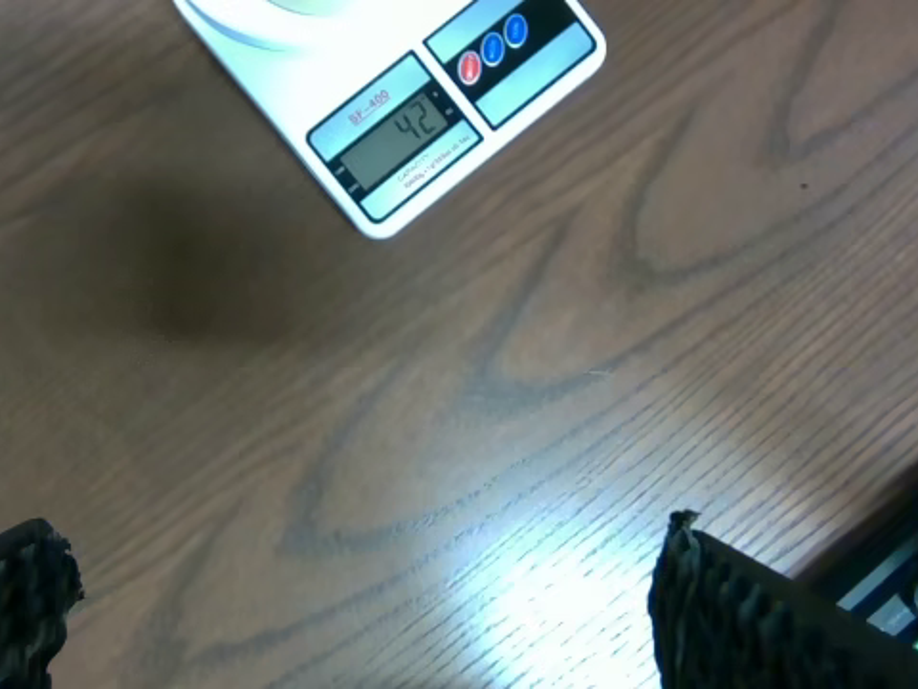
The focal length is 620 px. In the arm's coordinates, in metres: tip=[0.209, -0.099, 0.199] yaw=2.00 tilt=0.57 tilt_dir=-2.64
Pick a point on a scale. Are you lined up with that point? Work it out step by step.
Scale: pixel (396, 85)
Where the gripper would land: (384, 465)
Offset right in the image ~ 0.005 m
Offset up in the image ~ 0.180 m
Image right, in the arm's axes = (cos(yaw), sin(yaw)) = (cos(2.00), sin(2.00)) = (-0.416, 0.909)
Image up, in the arm's axes = (-sin(yaw), cos(yaw)) = (-0.909, -0.416)
Move = offset right * image right + offset up * image up = 0.005 * (-0.416, 0.909) + 0.180 * (-0.909, -0.416) = (-0.166, -0.070) m
Goal = tip + move = (0.209, -0.099) + (-0.166, -0.070) = (0.043, -0.169) m
Distance to move = sqrt((-0.166)**2 + (-0.070)**2) = 0.180 m
Lined up (within 0.02 m)? 0.180 >= 0.02, so no
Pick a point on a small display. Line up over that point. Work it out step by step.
Small display: pixel (414, 123)
Where the gripper would land: (384, 465)
Offset right in the image ~ 0.014 m
Offset up in the image ~ 0.162 m
Image right, in the arm's axes = (cos(yaw), sin(yaw)) = (cos(2.00), sin(2.00)) = (-0.416, 0.909)
Image up, in the arm's axes = (-sin(yaw), cos(yaw)) = (-0.909, -0.416)
Move = offset right * image right + offset up * image up = 0.014 * (-0.416, 0.909) + 0.162 * (-0.909, -0.416) = (-0.153, -0.055) m
Goal = tip + move = (0.209, -0.099) + (-0.153, -0.055) = (0.056, -0.154) m
Distance to move = sqrt((-0.153)**2 + (-0.055)**2) = 0.163 m
Lined up before the move (within 0.02 m)? 0.163 >= 0.02, so no
